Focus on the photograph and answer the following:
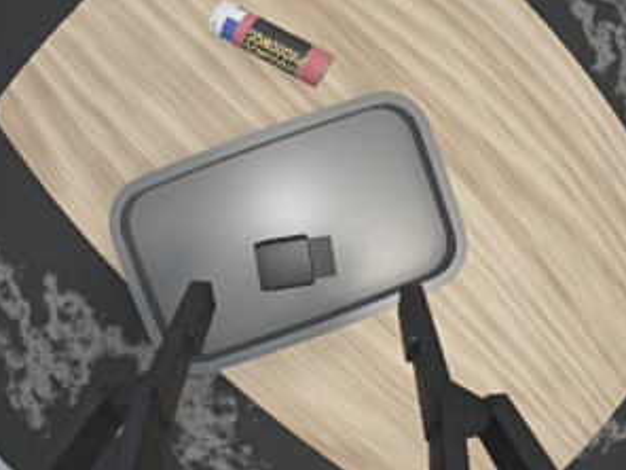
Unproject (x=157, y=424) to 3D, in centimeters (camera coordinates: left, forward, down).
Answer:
(4.5, 10.6, 5.5)

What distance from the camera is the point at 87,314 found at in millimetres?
224

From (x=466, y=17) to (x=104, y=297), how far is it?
283mm

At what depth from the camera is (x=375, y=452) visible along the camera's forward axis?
241mm

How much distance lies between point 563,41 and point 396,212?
17.8 cm

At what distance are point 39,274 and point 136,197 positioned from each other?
88mm

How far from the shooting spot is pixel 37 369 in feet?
0.74

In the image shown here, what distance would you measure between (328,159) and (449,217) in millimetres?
73

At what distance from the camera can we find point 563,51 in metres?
0.23

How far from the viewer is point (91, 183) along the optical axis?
219 millimetres

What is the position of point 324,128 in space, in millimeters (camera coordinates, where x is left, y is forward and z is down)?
(-6, 221, -59)

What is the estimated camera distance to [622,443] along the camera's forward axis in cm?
25.8

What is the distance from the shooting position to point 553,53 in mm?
229

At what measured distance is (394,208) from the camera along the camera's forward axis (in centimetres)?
22.7
